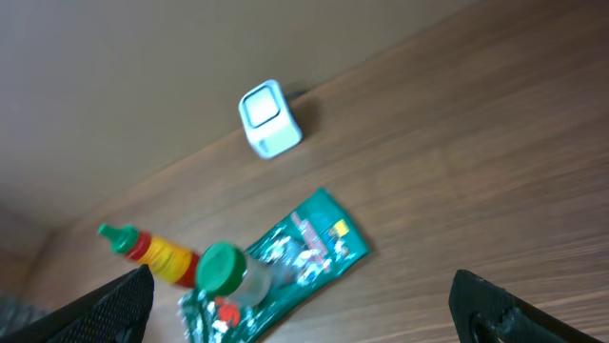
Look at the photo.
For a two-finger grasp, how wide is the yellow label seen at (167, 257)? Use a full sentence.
A grasp on the yellow label seen at (167, 257) requires a jaw opening of about 0.067 meters.
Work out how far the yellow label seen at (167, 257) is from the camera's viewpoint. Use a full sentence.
In camera coordinates, the yellow label seen at (167, 257) has a depth of 0.453 meters.
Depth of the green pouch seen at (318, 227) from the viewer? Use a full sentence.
In camera coordinates, the green pouch seen at (318, 227) has a depth of 0.433 meters.
